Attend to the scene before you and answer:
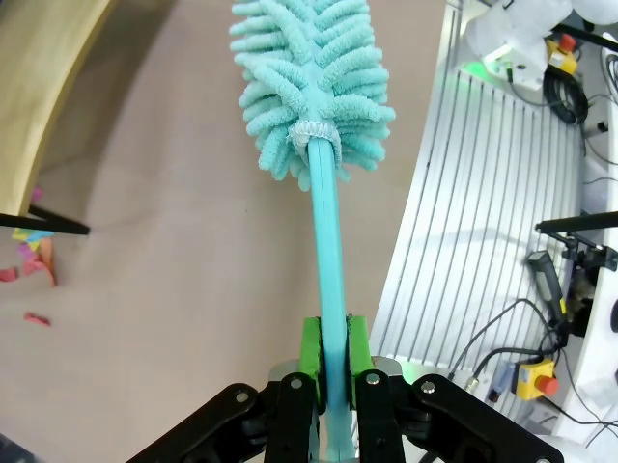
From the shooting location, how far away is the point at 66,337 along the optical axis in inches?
15.18

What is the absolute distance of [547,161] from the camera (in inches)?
26.34

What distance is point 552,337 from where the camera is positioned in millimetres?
634

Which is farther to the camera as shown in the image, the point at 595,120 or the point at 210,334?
the point at 595,120

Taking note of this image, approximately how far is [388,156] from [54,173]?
468 millimetres

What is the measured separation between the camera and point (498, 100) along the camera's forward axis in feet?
2.146

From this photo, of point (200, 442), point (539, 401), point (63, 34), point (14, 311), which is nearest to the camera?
point (200, 442)

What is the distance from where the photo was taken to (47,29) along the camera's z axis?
0.796ft

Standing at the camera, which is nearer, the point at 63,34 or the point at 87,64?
the point at 63,34

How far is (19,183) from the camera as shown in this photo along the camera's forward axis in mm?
239

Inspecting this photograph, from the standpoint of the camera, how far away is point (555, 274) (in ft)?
2.008

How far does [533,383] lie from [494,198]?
1.292ft

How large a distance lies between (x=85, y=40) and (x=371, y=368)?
14.27 inches

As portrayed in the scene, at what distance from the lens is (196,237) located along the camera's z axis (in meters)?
0.419

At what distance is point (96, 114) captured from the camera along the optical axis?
403 millimetres

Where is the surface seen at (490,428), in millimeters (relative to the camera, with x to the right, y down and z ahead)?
(49, 53, 78)

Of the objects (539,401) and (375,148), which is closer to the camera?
(375,148)

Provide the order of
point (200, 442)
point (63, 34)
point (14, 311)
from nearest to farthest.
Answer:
1. point (200, 442)
2. point (63, 34)
3. point (14, 311)

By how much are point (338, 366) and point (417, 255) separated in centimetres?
51.5

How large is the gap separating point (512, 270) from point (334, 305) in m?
0.649

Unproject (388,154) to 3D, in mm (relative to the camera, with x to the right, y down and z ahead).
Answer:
(102, -111, 457)

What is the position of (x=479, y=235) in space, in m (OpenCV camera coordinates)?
(0.323, -0.002, 0.629)

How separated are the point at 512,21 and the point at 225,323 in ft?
2.385
